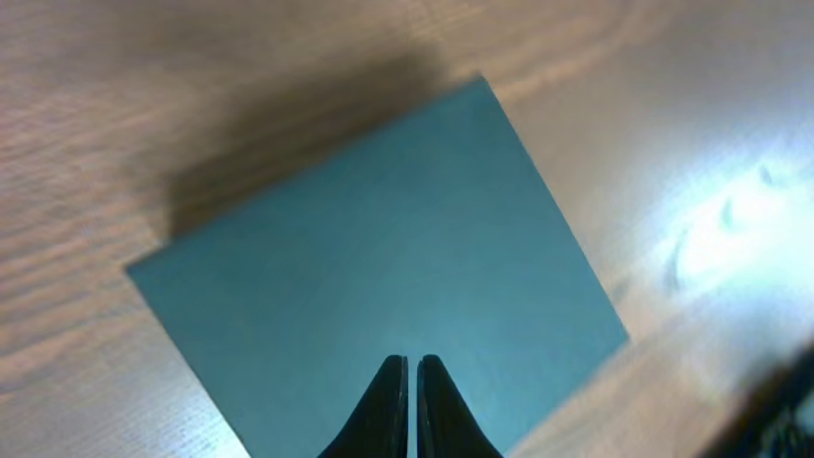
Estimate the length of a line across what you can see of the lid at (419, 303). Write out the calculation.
Real size ≈ 20.6 cm
Endpoints: (221, 412), (566, 223)
Apparent size = √((566 − 221)² + (412 − 223)²) = 393 px
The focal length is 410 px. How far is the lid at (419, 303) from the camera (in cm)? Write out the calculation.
Distance from the camera = focal length × real size ÷ apparent size = 410 × 20.6 ÷ 393 = 21.5 cm
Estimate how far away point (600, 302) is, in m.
0.250
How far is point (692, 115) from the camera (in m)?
0.394
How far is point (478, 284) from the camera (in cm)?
22.4
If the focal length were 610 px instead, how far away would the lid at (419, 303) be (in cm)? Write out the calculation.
Distance from the camera = focal length × real size ÷ apparent size = 610 × 20.6 ÷ 393 = 32.0 cm
